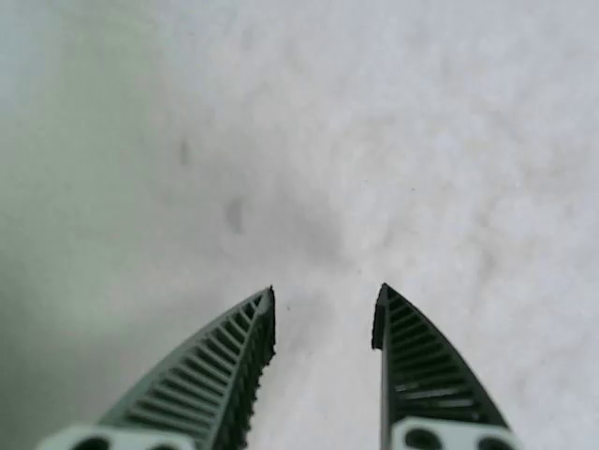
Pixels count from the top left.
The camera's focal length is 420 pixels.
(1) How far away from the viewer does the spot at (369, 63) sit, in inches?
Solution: About 4.8 inches.
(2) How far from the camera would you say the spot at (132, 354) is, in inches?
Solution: Estimated at 5.7 inches.
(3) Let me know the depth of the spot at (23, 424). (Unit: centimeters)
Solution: Its depth is about 15.1 centimeters.
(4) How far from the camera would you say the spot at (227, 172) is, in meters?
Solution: Depth: 0.130 meters.
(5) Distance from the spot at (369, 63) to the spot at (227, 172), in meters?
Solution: It comes to 0.052 meters.
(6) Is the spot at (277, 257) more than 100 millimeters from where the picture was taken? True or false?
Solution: true
